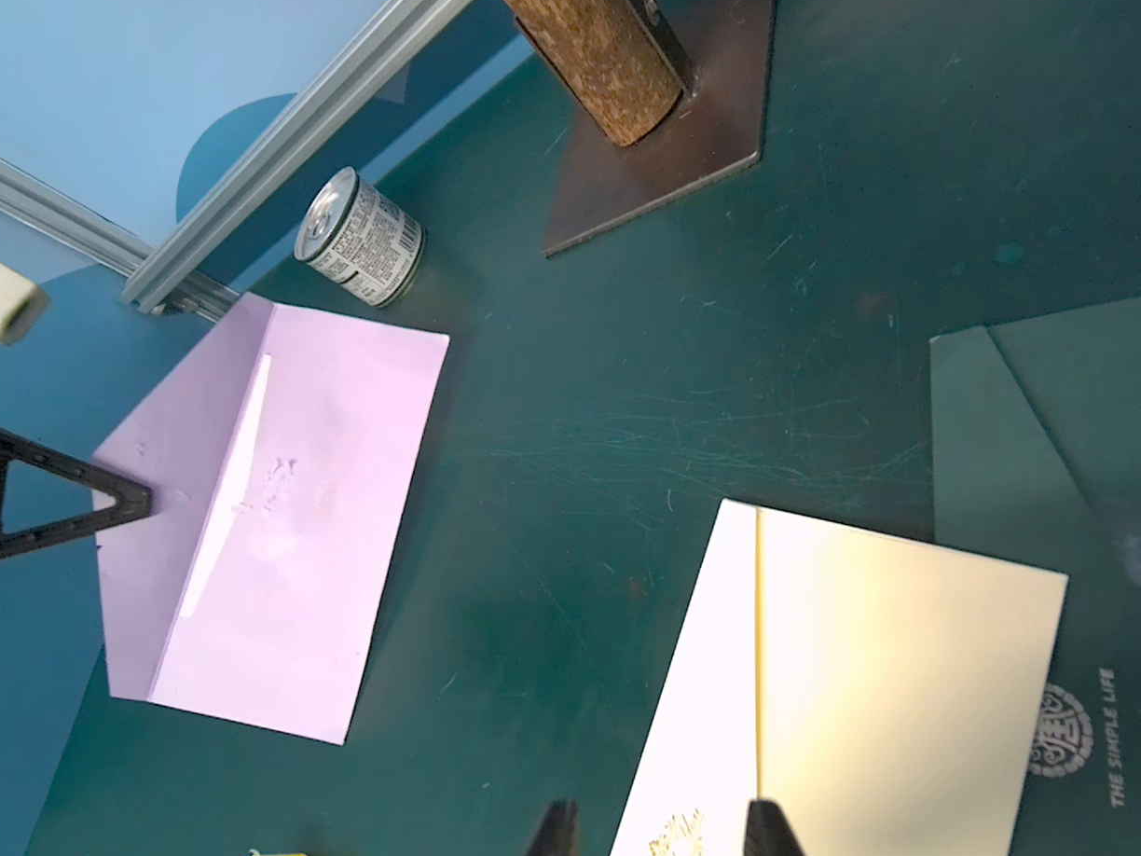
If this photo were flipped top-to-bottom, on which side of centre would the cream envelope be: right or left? right
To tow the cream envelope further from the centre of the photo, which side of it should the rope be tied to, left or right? right
